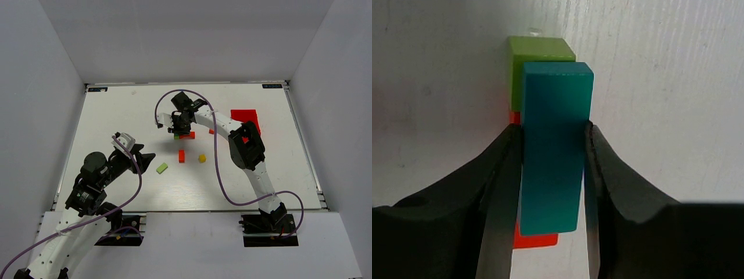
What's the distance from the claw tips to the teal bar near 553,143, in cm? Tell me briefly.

0.6 centimetres, roughly.

